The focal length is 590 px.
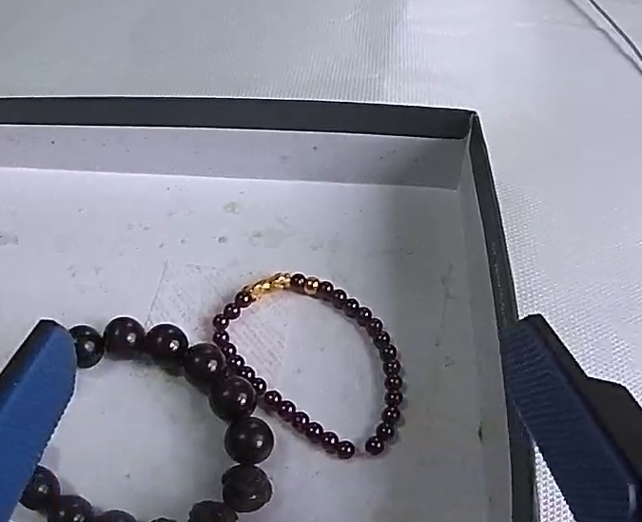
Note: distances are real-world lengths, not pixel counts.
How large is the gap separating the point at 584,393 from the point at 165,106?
0.19 metres

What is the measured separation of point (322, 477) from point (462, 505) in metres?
0.04

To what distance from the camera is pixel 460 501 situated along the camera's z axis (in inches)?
6.40

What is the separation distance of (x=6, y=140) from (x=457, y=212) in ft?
0.67

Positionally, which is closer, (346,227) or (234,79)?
(346,227)

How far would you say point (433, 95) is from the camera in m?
0.29

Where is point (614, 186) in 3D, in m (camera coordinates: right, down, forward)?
(0.138, -0.030, 0.248)

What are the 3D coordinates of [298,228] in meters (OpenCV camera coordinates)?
(-0.009, -0.013, 0.231)

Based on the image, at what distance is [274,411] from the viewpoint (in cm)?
18.0

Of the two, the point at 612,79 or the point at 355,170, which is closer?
the point at 355,170

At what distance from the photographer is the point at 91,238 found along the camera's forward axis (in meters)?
0.23

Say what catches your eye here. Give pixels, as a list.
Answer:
- black bead bracelet [155,433]
- garnet bracelet [321,367]

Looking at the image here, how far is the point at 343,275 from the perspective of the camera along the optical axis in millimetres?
216

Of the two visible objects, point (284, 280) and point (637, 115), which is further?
point (637, 115)

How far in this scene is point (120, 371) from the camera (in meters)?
0.19

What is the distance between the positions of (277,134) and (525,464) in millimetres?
156

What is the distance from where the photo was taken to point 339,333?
20.1 centimetres

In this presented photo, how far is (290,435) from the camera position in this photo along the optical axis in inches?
6.96
